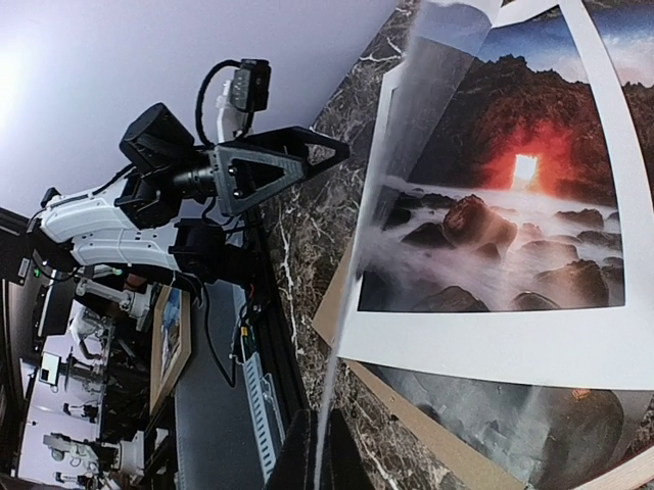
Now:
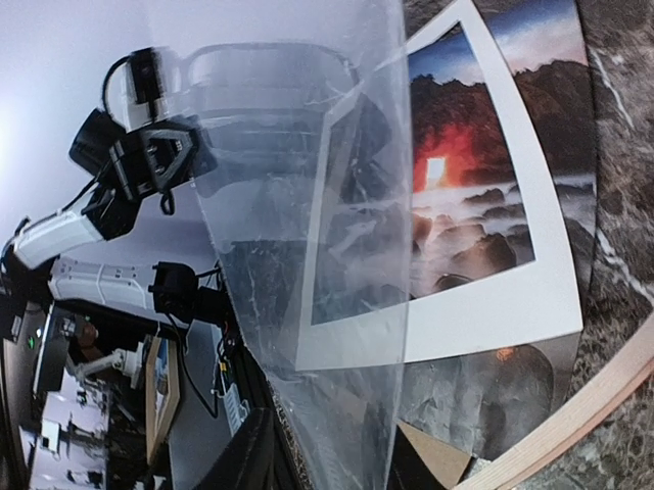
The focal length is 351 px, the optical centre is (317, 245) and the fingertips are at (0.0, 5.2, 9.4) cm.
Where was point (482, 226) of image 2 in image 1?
[576, 248]
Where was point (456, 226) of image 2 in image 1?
[545, 240]
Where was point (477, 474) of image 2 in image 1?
out of view
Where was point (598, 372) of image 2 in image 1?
out of view
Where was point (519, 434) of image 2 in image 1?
[578, 474]
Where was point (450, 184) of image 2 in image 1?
[541, 190]
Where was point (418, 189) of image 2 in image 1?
[502, 186]
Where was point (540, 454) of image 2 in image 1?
out of view
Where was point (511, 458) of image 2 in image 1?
out of view
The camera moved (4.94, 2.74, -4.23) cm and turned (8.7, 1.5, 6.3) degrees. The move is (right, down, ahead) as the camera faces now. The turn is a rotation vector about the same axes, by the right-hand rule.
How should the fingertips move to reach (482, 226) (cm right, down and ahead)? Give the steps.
In image 1: (576, 248)
Lens distortion: too large to triangulate
Depth: about 24.0 cm
Right of the camera: about 12.2 cm
Down from the camera: about -1.5 cm
Offset = (right, down, depth) - fingertips = (12.2, -1.5, 24.0) - (0.0, 5.2, 9.4) = (12.2, -6.7, 14.6) cm
If I closed now, would that point be between the fingertips? no
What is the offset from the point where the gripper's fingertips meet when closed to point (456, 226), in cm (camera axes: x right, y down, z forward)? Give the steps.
In image 1: (545, 240)
Lens distortion: too large to triangulate
Depth: about 26.2 cm
Right of the camera: about 10.9 cm
Down from the camera: about -1.6 cm
Offset = (right, down, depth) - fingertips = (10.9, -1.6, 26.2) - (0.0, 5.2, 9.4) = (10.9, -6.8, 16.8) cm
If I closed now, would that point be between the fingertips? no
